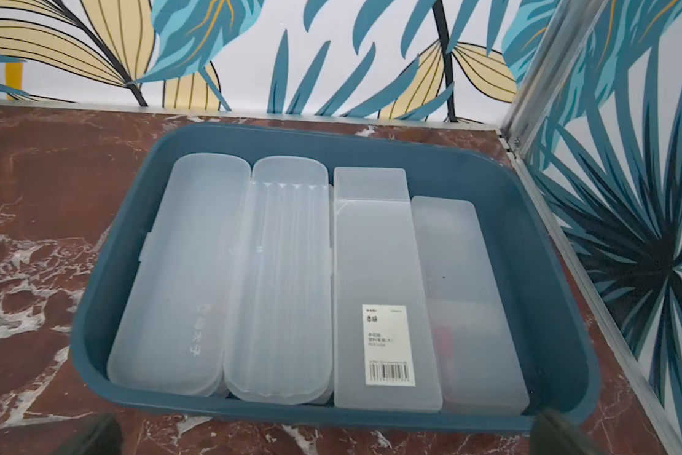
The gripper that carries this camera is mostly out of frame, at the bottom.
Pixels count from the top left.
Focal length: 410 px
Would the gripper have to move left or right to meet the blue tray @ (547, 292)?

Right for the blue tray @ (547, 292).

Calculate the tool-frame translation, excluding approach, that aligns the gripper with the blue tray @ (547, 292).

Go 0.180 m right and 0.127 m down.

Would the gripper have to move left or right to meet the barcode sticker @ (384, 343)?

Right for the barcode sticker @ (384, 343).

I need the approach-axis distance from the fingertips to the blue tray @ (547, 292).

0.206 m ahead.

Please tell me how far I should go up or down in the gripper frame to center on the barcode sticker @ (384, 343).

Move the gripper 0.128 m down.

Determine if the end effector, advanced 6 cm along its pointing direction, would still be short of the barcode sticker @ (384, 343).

yes

